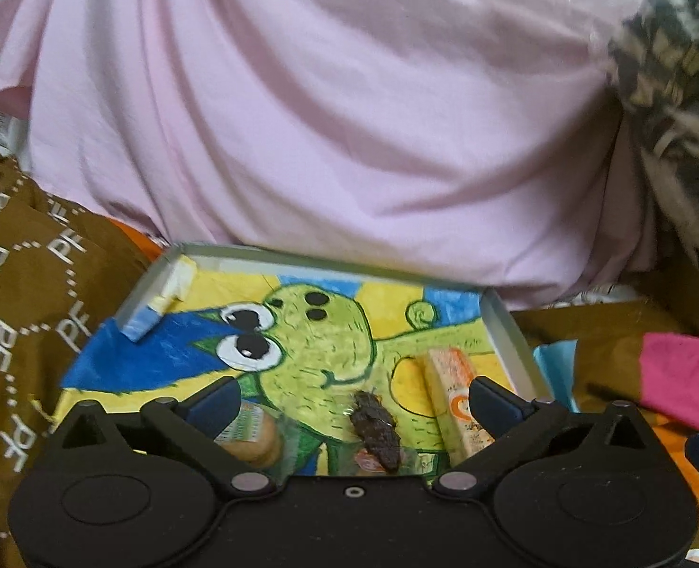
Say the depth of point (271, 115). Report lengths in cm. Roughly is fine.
33
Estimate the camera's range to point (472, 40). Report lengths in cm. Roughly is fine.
32
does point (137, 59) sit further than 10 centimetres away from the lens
yep
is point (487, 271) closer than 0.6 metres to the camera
yep
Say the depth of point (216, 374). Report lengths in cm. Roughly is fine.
26
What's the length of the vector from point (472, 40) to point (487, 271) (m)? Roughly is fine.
0.27
